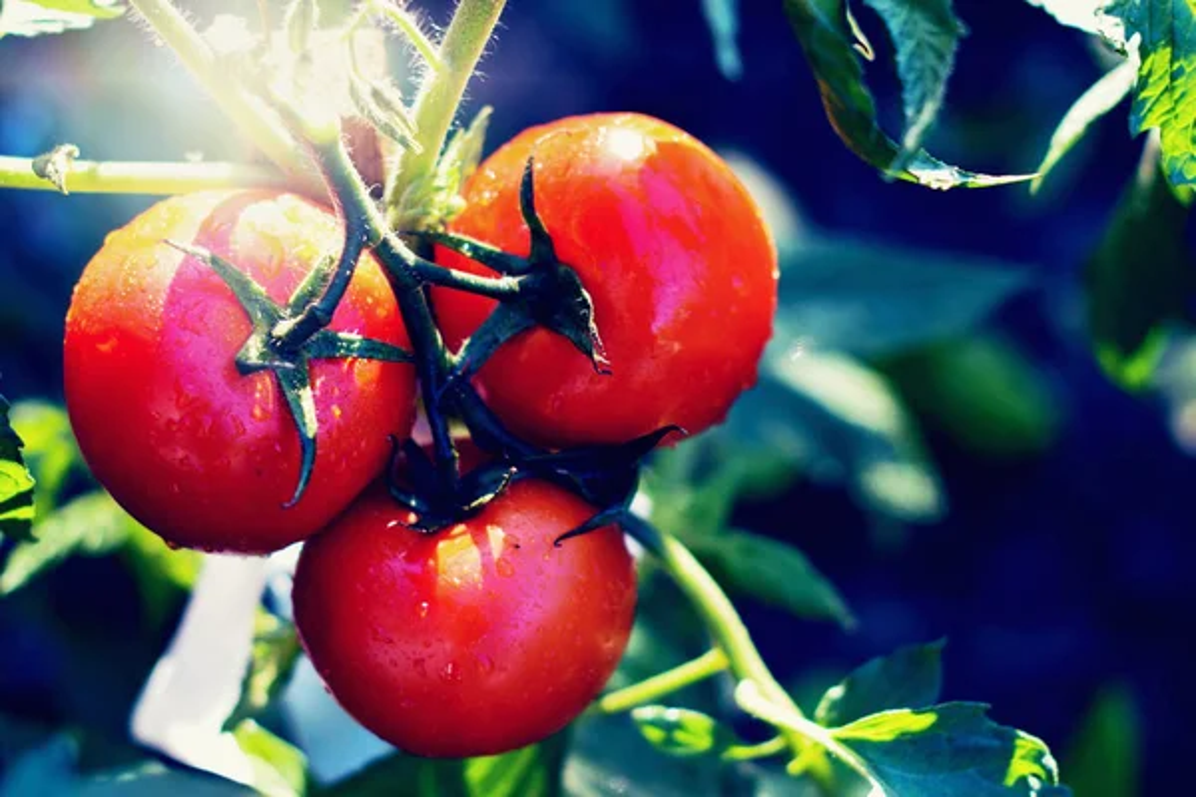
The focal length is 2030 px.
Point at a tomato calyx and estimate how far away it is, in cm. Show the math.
Pixel: (290, 345)
Edges: (208, 250), (309, 481)
Apparent size = √((309 − 208)² + (481 − 250)²) = 252 px
Actual size ≈ 4.3 cm
Distance = focal length × actual size ÷ apparent size = 2030 × 4.3 ÷ 252 = 34.6 cm
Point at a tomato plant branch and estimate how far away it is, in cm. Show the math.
Pixel: (405, 295)
Edges: (337, 136), (457, 483)
Apparent size = √((457 − 337)² + (483 − 136)²) = 367 px
Actual size ≈ 6.5 cm
Distance = focal length × actual size ÷ apparent size = 2030 × 6.5 ÷ 367 = 36.0 cm
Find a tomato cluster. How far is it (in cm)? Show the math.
Pixel: (365, 550)
Edges: (120, 503), (772, 311)
Apparent size = √((772 − 120)² + (503 − 311)²) = 680 px
Actual size ≈ 12.5 cm
Distance = focal length × actual size ÷ apparent size = 2030 × 12.5 ÷ 680 = 37.3 cm
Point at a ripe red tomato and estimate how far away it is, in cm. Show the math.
Pixel: (198, 391)
Edges: (158, 204), (290, 542)
Apparent size = √((290 − 158)² + (542 − 204)²) = 363 px
Actual size ≈ 6.3 cm
Distance = focal length × actual size ÷ apparent size = 2030 × 6.3 ÷ 363 = 35.2 cm
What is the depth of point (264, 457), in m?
0.350
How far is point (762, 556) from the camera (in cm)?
49.9
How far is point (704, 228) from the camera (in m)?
0.382
